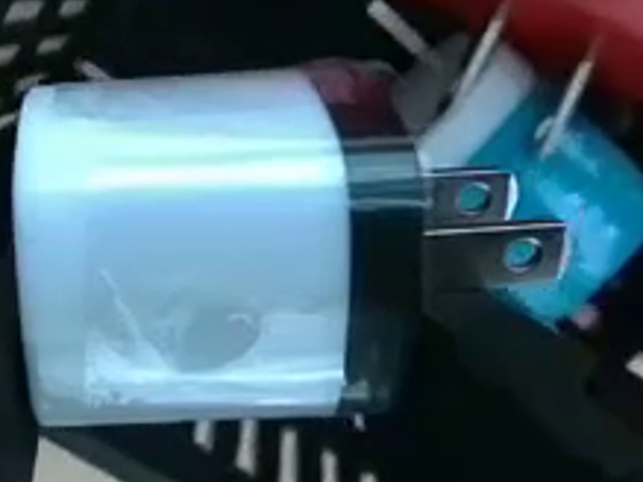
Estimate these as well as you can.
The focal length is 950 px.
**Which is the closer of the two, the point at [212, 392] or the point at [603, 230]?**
The point at [212, 392].

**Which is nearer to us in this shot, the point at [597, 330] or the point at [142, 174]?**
The point at [142, 174].

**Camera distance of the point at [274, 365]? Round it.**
~9 centimetres.

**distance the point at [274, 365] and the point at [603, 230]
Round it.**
~7 centimetres.

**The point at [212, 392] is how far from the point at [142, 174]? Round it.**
~2 centimetres.

